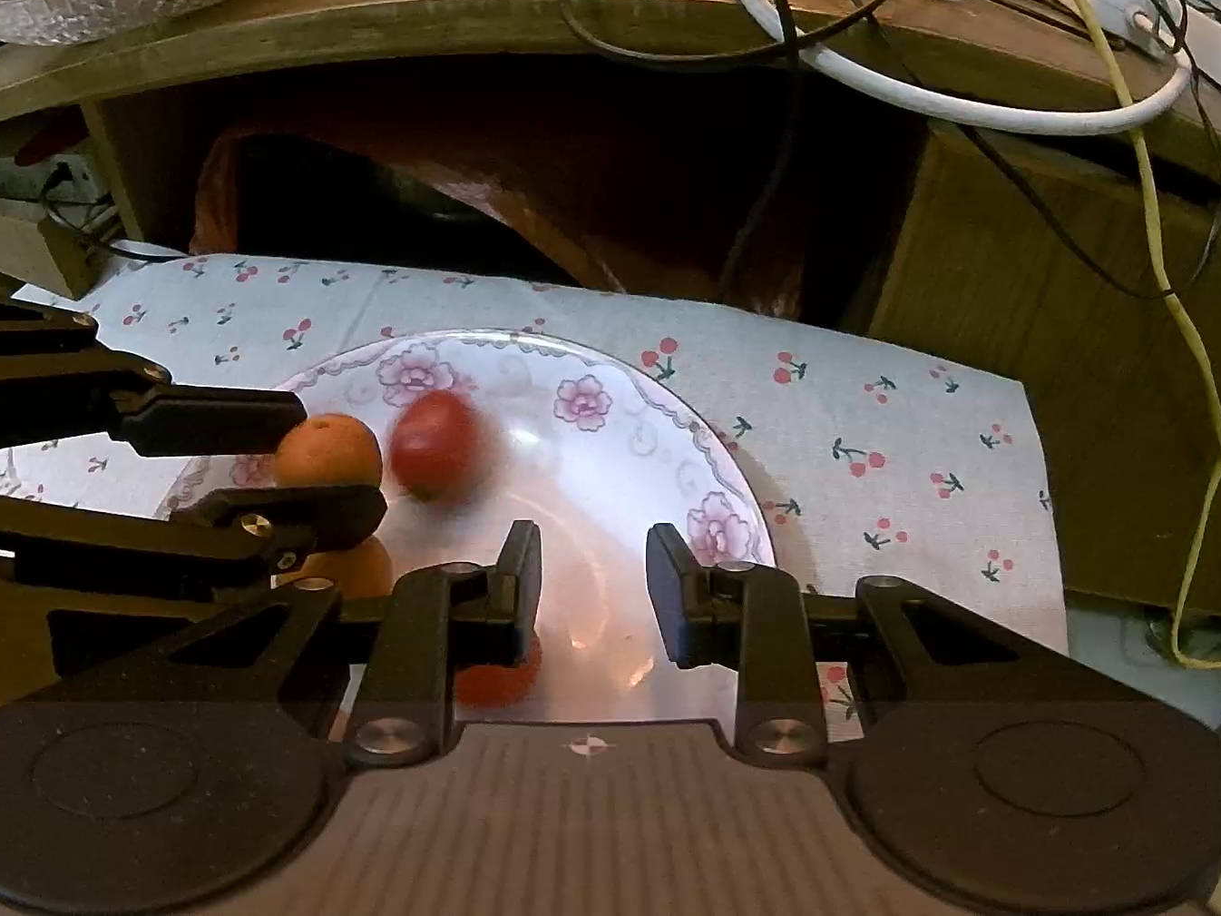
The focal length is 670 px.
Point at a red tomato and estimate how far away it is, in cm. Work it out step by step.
Location: (434, 432)
Opposite edges: (436, 501), (439, 390)
Apparent size = √((439 − 436)² + (501 − 390)²) = 111 px
Actual size ≈ 3.4 cm
Distance from the camera = focal length × actual size / apparent size = 670 × 3.4 / 111 = 20.5 cm
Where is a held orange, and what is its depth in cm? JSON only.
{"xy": [328, 449], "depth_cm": 16.2}
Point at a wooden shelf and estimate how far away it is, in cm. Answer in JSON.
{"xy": [495, 7], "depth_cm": 19.2}
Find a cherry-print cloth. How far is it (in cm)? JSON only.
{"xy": [859, 425], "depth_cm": 22.1}
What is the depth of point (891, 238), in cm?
23.2
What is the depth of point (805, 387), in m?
0.23
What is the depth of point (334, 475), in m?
0.16
